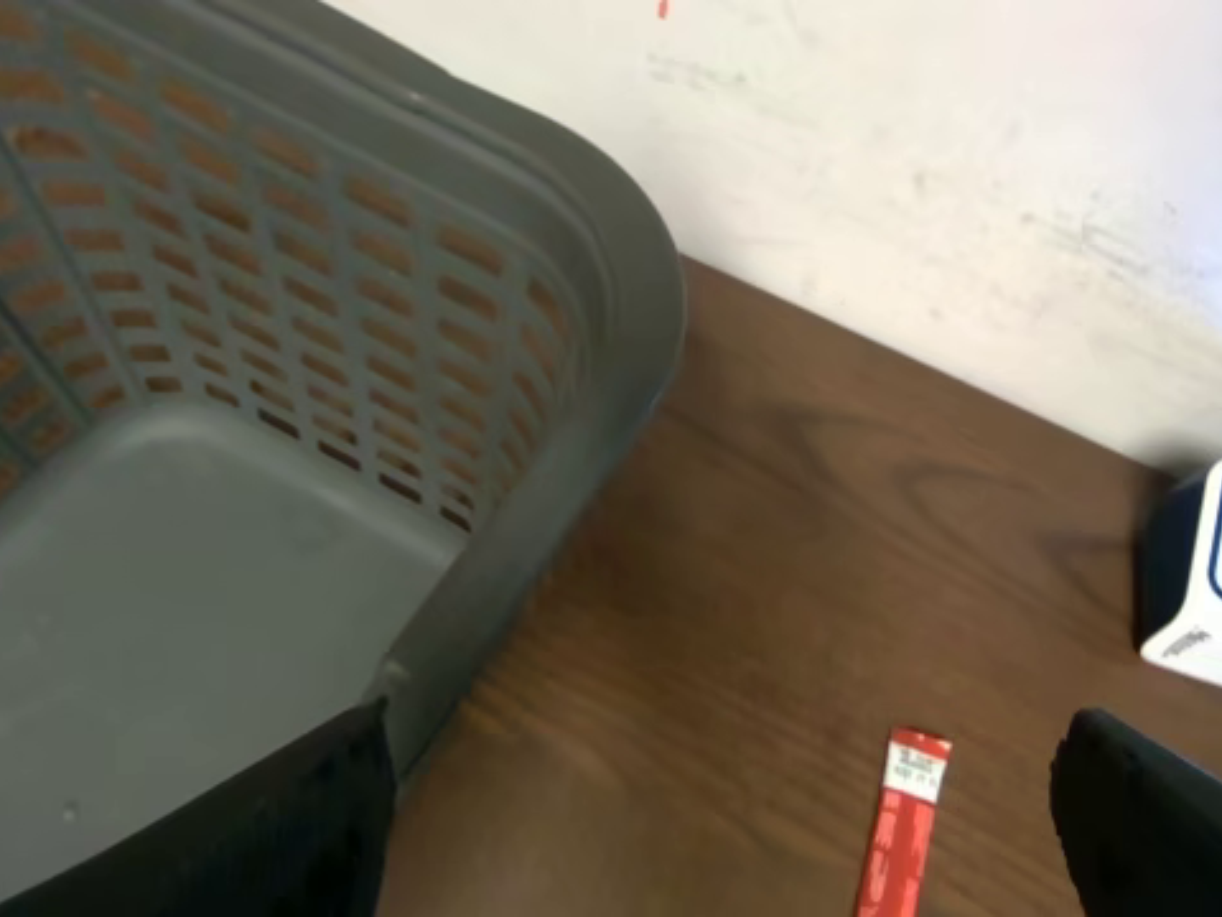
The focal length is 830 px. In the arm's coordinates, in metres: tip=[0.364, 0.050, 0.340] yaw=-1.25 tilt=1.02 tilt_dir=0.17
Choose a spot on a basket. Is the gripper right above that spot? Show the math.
Basket: at (294, 314)
Going straight down, the gripper lands at: (534, 907)
Gap right in the image ≈ -0.133 m
Gap up in the image ≈ 0.206 m
Image right, in the arm's axes = (cos(yaw), sin(yaw)) = (cos(-1.25), sin(-1.25)) = (0.315, -0.949)
Image up, in the arm's axes = (-sin(yaw), cos(yaw)) = (0.949, 0.315)
Move = gap right × image right + gap up × image up = -0.133 × (0.315, -0.949) + 0.206 × (0.949, 0.315) = (0.154, 0.191) m
New position = tip + move = (0.364, 0.050) + (0.154, 0.191) = (0.518, 0.241) m
Length of the move = √(0.154² + 0.191²) = 0.245 m
Lined up (within 0.02 m)? 0.245 ≥ 0.02, so no
